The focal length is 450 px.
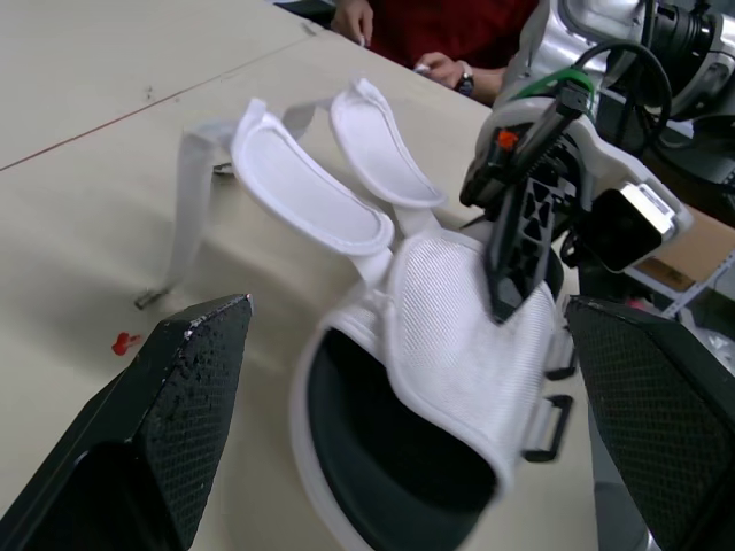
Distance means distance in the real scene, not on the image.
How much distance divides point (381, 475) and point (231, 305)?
9.8 centimetres

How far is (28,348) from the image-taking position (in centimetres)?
19.4

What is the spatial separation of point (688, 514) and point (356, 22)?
1.01 m

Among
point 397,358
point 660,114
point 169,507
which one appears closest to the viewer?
point 169,507

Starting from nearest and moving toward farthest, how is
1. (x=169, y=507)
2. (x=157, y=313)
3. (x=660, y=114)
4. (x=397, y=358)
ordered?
(x=169, y=507) < (x=397, y=358) < (x=157, y=313) < (x=660, y=114)

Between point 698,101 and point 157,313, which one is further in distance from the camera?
point 698,101

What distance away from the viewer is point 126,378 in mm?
63

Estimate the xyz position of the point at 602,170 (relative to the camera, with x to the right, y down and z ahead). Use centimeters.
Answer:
(13.0, -5.9, 25.1)

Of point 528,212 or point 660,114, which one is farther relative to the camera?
point 660,114

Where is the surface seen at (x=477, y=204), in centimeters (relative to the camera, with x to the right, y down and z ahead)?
(6.1, -4.0, 25.9)

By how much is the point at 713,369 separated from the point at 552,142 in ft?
0.54

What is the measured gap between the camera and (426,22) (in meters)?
0.92

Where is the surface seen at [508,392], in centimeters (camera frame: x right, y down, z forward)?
(5.4, 4.6, 17.6)

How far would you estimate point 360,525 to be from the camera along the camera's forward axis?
0.15 meters

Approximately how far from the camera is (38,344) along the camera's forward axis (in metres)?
0.20

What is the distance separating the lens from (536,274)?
0.651 feet

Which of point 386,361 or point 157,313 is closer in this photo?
point 386,361

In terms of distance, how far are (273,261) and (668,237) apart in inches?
8.68

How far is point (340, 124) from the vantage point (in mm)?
240

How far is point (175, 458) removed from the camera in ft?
0.21

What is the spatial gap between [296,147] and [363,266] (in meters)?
0.06

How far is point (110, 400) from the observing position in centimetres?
6.0

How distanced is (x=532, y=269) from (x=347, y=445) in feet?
0.36
